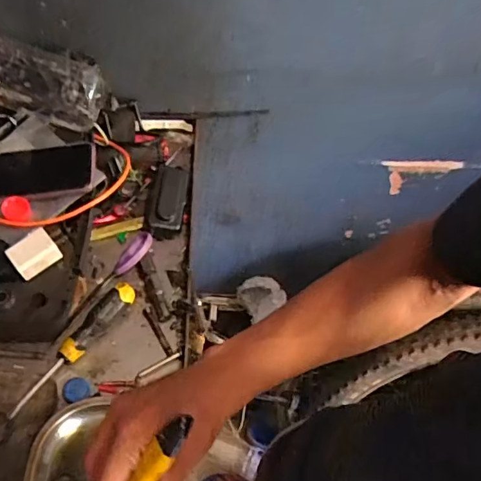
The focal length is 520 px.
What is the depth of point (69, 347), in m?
0.58
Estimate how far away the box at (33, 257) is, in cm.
56.9
